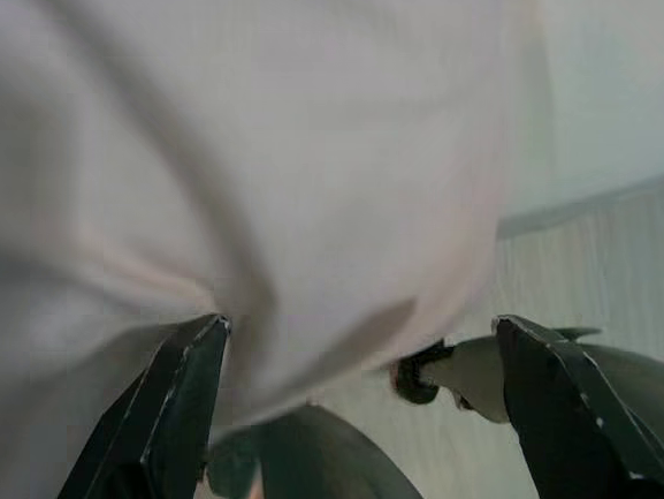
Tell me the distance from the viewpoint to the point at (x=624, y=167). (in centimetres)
25 cm.
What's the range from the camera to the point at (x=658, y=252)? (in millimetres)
854 mm.
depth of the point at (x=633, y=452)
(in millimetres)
67 mm.
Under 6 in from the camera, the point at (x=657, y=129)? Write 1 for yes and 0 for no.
0
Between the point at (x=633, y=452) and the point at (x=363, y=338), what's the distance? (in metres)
0.06 m.
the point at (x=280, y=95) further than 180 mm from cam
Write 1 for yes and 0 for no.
0
